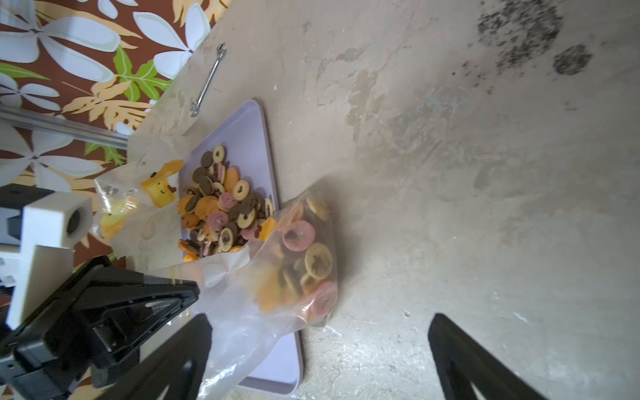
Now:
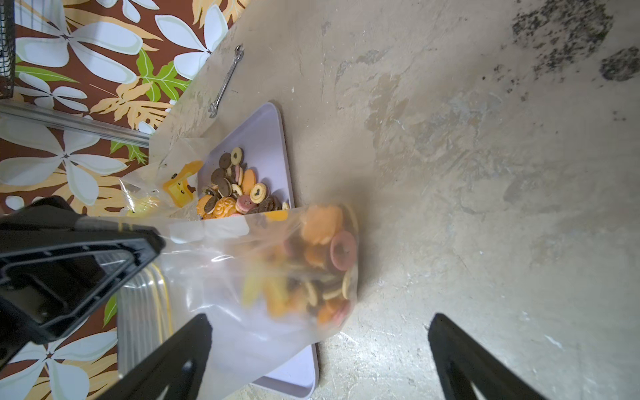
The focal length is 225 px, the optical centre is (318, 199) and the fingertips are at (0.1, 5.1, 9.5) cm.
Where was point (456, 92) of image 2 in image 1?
[429, 87]
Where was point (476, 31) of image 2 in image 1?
[445, 30]
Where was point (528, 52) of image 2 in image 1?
[492, 49]
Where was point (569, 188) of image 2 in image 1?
[530, 173]
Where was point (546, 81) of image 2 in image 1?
[508, 75]
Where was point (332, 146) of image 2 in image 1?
[314, 141]
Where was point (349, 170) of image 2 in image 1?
[330, 164]
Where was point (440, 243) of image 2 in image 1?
[417, 231]
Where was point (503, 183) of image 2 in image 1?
[472, 171]
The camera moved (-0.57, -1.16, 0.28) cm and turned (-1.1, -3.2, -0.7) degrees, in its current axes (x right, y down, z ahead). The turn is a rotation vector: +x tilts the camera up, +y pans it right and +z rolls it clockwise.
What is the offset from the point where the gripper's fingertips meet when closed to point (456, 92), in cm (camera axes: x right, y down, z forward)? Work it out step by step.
Same point in image 1: (429, 87)
Lens distortion: small
With the camera's turn undone = (429, 87) rotated by (1.1, 3.2, 0.7) degrees = (448, 80)
Shift in y = 80 - 92 = -12 px
Pixels from centre = 80 - 199 = -119 px
Depth = (focal length · move down - pixels from centre · move ahead) / shift = (225 · (-1.16) - (-119) · 0.28) / (-12) = (-261 - (-33.32)) / (-12) = -227.68 / (-12) = 19.0 cm
Right of the camera ≈ 11.7 cm
Down from the camera ≈ -8.4 cm
Offset = (right, down, depth) - fingertips = (11.7, -8.4, 19.0) - (0.1, 5.1, 9.5) = (11.6, -13.5, 9.5) cm
Between the fingers? no
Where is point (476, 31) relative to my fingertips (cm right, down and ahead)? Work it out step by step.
Same point in image 1: (445, 30)
Lens distortion: small, but non-square pixels can throw off triangulation
Estimated depth ≈ 19.2 cm
Right of the camera ≈ 13.5 cm
Down from the camera ≈ -13.4 cm
Offset = (right, down, depth) - fingertips = (13.5, -13.4, 19.2) - (0.1, 5.1, 9.5) = (13.4, -18.5, 9.7) cm
Between the fingers? no
